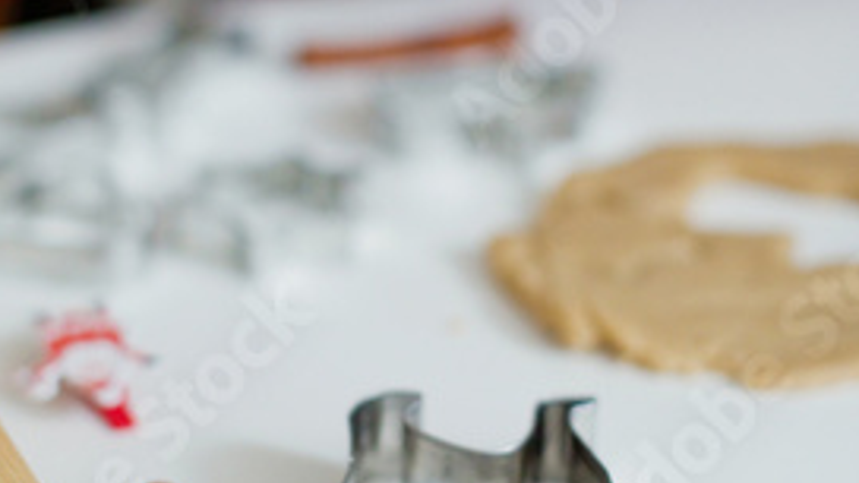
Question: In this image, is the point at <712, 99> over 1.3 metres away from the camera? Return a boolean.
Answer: False

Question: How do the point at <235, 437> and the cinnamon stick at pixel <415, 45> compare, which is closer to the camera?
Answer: The point at <235, 437>.

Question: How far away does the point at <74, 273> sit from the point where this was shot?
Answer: ~0.624 metres.

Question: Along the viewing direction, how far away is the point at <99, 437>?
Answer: ~0.559 metres.

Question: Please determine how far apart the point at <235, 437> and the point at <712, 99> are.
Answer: ~0.240 metres.

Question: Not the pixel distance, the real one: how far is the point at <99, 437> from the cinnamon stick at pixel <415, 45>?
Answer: ~0.246 metres.

